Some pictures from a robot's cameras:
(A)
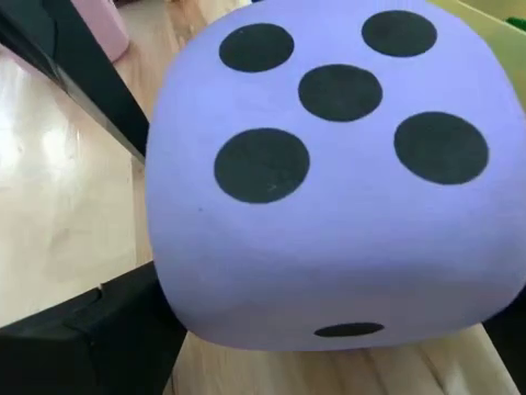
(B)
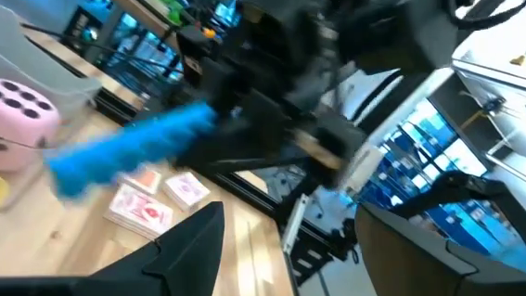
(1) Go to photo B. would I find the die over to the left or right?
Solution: left
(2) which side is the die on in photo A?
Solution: right
